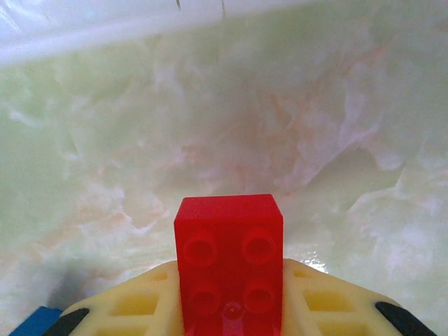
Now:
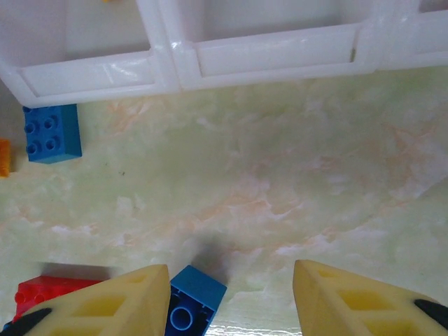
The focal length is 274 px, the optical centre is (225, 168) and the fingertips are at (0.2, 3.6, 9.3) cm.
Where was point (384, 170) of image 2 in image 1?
[265, 154]
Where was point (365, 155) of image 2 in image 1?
[240, 136]
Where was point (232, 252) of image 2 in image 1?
[94, 280]
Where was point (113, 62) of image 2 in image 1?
out of view
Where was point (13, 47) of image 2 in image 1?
out of view
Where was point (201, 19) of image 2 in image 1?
out of view
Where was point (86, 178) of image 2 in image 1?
out of view
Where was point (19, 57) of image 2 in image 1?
out of view
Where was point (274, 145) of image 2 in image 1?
[120, 138]
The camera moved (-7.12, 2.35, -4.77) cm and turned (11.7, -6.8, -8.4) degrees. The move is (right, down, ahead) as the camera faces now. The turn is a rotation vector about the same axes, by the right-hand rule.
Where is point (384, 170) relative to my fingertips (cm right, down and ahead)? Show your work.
Same point in image 1: (265, 154)
Lens distortion: small
Without the rotation = (265, 154) rotated by (-11.7, 6.8, 8.4) degrees = (297, 219)
Parallax in x = 297 − 384 = -87 px
Pixels from centre = 297 − 225 = 72 px
Depth = (focal length × move right − pixels from centre × move ahead) ÷ parallax = (274 × (-7.12) − 72 × (-4.77)) ÷ (-87) = (-1950.88 − (-343.44)) ÷ (-87) = -1607.44 ÷ (-87) = 18.5 cm
Right of the camera ≈ 10.9 cm
Down from the camera ≈ 0.1 cm
Offset = (right, down, depth) − fingertips = (10.9, 0.1, 18.5) − (0.2, 3.6, 9.3) = (10.7, -3.5, 9.2) cm
If I closed now, would that point be between the fingertips? no
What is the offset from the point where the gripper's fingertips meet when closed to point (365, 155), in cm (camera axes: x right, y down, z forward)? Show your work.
Same point in image 1: (240, 136)
Lens distortion: small
Without the rotation = (240, 136) rotated by (-11.7, 6.8, 8.4) degrees = (273, 197)
Parallax in x = 273 − 365 = -92 px
Pixels from centre = 273 − 225 = 48 px
Depth = (focal length × move right − pixels from centre × move ahead) ÷ parallax = (274 × (-7.12) − 48 × (-4.77)) ÷ (-92) = (-1950.88 − (-228.96)) ÷ (-92) = -1721.92 ÷ (-92) = 18.7 cm
Right of the camera = (x − centre x) × depth ÷ focal length = (365 − 225) × 18.7 ÷ 274 = 9.6 cm
Down from the camera = (y − centre y) × depth ÷ focal length = (155 − 168) × 18.7 ÷ 274 = -0.9 cm
Offset = (right, down, depth) − fingertips = (9.6, -0.9, 18.7) − (0.2, 3.6, 9.3) = (9.4, -4.5, 9.4) cm
If I closed now, would that point be between the fingertips? no
